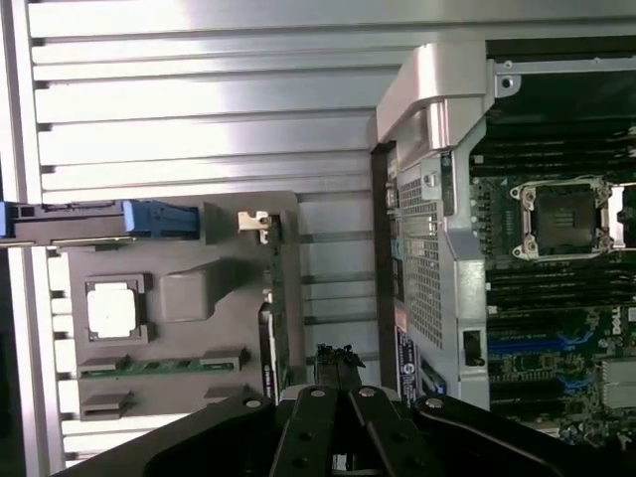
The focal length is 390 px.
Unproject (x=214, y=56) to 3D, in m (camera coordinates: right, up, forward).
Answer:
(-0.099, 0.179, 0.372)

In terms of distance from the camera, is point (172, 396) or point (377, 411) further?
point (172, 396)

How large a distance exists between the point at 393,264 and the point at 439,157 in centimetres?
15.2

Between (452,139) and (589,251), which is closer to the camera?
(452,139)

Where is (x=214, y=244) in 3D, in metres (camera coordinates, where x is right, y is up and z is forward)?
(-0.096, -0.002, 0.363)

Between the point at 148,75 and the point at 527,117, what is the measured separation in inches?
13.93

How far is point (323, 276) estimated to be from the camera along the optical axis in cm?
38.3

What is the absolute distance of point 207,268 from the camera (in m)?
0.26

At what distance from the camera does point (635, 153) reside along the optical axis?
0.35 metres

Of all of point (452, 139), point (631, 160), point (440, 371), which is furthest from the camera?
point (631, 160)

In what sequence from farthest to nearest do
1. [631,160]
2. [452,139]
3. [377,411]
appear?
[631,160] > [452,139] > [377,411]

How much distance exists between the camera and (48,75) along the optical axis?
36.9 centimetres

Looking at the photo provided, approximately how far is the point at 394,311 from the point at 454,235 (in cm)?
15.7

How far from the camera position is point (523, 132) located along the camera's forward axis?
0.36 meters

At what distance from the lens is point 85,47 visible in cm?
36.9

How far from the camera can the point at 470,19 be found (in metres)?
0.37

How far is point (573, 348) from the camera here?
0.36 meters

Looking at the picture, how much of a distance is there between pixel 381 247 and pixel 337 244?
0.141ft

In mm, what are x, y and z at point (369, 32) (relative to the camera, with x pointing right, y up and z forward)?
(50, 203, 373)

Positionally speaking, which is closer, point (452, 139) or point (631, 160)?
point (452, 139)

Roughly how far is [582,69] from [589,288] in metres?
0.24

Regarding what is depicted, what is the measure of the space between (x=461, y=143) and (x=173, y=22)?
0.30 meters

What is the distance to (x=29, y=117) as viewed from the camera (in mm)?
369
